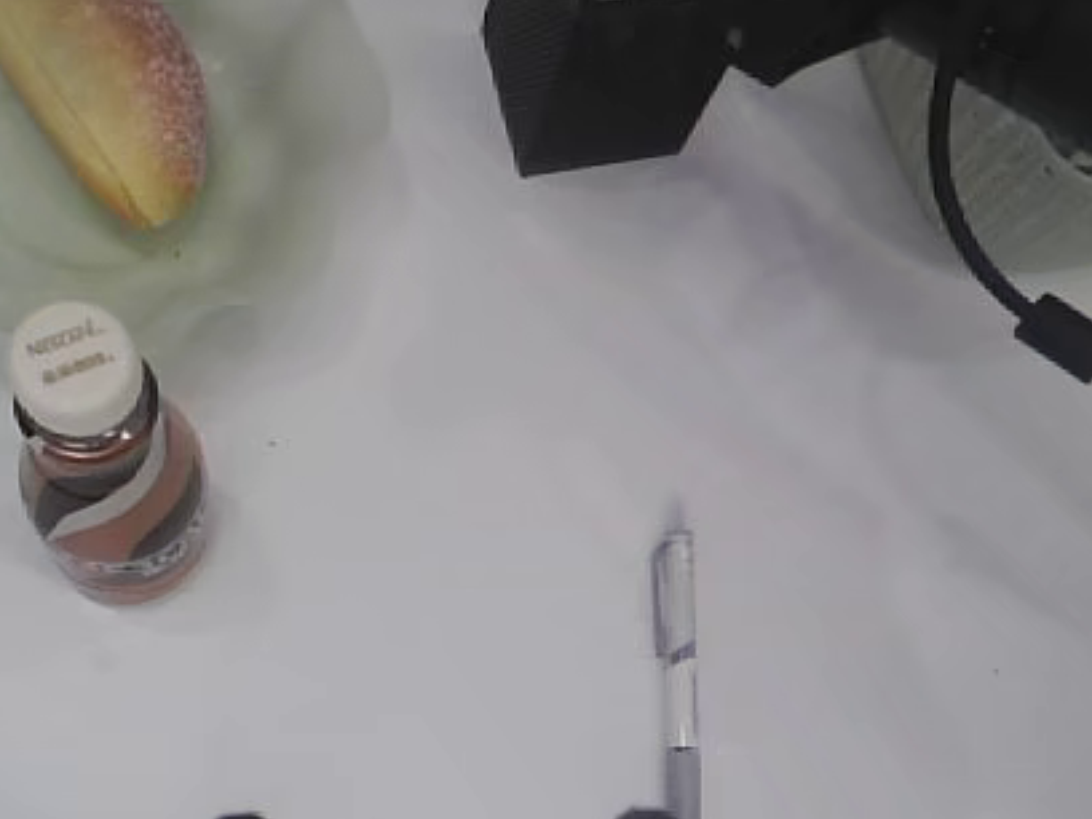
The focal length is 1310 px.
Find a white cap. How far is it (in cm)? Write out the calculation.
Position in the image: (78, 376)
Edges: (77, 303), (77, 437)
Size in the image = 437 - 303 = 134 px
Physical size ≈ 3.4 cm
Depth = focal length * physical size / size in the image = 1310 * 3.4 / 134 = 33.2 cm
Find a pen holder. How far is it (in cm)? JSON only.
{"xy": [600, 81], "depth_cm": 48.7}
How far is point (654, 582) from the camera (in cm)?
50.6
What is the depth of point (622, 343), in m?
0.532
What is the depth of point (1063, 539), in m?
0.533
